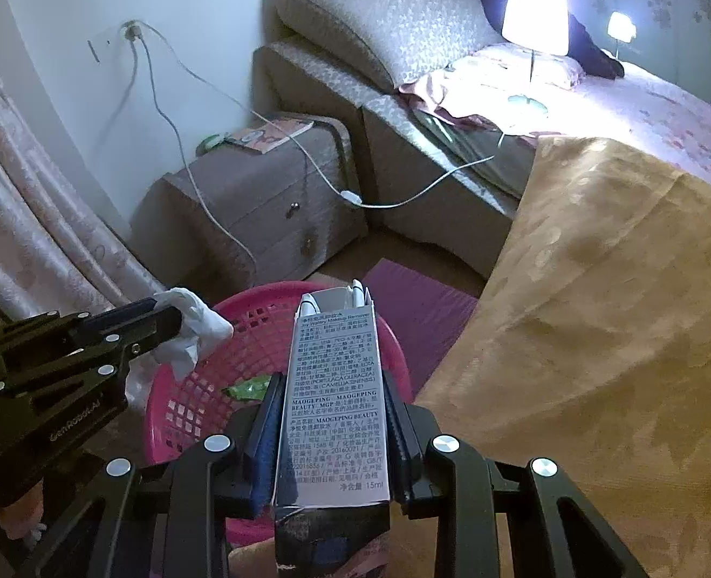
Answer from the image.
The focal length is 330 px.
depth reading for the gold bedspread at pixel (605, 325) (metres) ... 0.14
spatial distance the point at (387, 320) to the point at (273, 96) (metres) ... 0.95
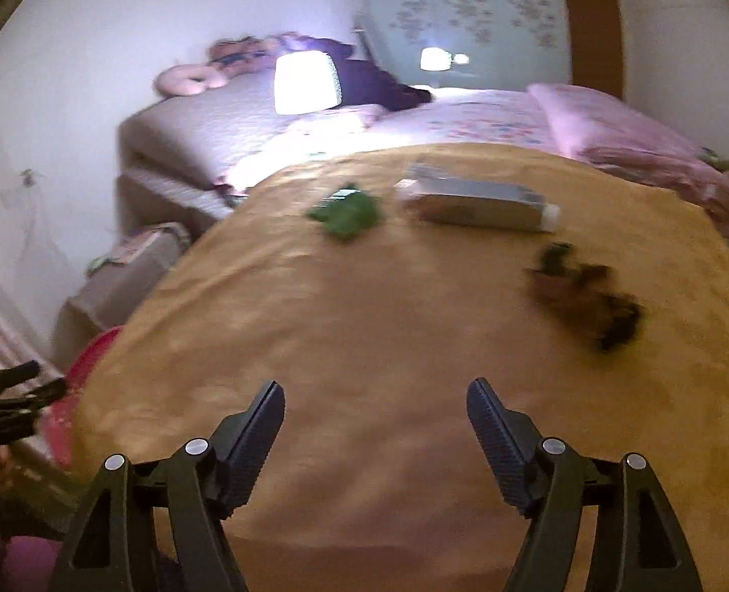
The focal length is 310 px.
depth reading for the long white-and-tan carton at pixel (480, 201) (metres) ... 0.21
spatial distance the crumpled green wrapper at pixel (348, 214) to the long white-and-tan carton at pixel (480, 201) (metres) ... 0.10
